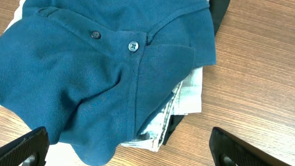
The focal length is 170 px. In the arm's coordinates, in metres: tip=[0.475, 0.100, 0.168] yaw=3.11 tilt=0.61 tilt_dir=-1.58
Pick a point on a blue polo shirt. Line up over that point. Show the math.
Blue polo shirt: pixel (94, 70)
Spot straight below the gripper: (130, 121)
Gap right in the picture: about -0.038 m
Gap up in the picture: about 0.050 m
Picture right, in the arm's axes = (cos(yaw), sin(yaw)) = (cos(3.11), sin(3.11)) = (-1.000, 0.032)
Picture up, in the arm's axes = (-sin(yaw), cos(yaw)) = (-0.032, -1.000)
Move = gap right * picture right + gap up * picture up = -0.038 * (-1.000, 0.032) + 0.050 * (-0.032, -1.000) = (0.036, -0.051) m
Target = tip + move = (0.475, 0.100) + (0.036, -0.051) = (0.511, 0.049) m
Length of the move = sqrt(0.036^2 + (-0.051)^2) = 0.062 m
Lined up already (within 0.02 m)? 0.062 >= 0.02, so no
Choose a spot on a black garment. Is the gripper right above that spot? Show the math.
Black garment: pixel (220, 3)
Spot straight below the gripper: (130, 121)
Gap right in the picture: about 0.128 m
Gap up in the picture: about 0.162 m
Picture right, in the arm's axes = (cos(yaw), sin(yaw)) = (cos(3.11), sin(3.11)) = (-1.000, 0.032)
Picture up, in the arm's axes = (-sin(yaw), cos(yaw)) = (-0.032, -1.000)
Move = gap right * picture right + gap up * picture up = 0.128 * (-1.000, 0.032) + 0.162 * (-0.032, -1.000) = (-0.133, -0.158) m
Target = tip + move = (0.475, 0.100) + (-0.133, -0.158) = (0.342, -0.058) m
Length of the move = sqrt((-0.133)^2 + (-0.158)^2) = 0.207 m
Lined up (within 0.02 m)? 0.207 >= 0.02, so no
